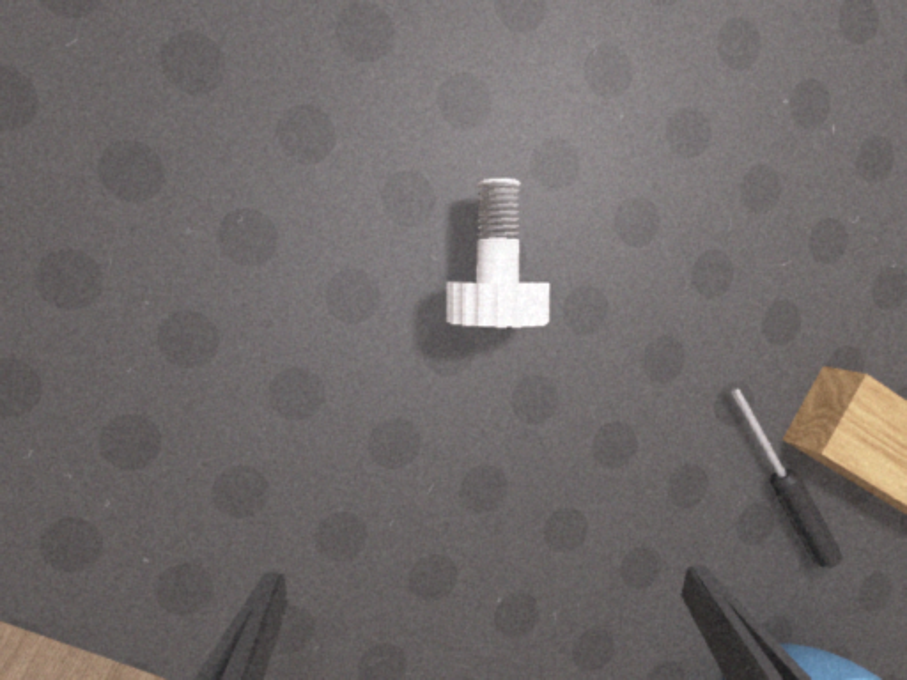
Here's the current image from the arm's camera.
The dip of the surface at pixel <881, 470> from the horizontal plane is 0 deg.
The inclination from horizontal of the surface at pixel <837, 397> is 90 deg.
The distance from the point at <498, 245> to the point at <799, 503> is 9.4 inches.
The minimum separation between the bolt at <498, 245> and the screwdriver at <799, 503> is 5.0 inches.
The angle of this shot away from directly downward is 13 deg.
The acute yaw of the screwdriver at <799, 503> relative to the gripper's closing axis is 56 deg.
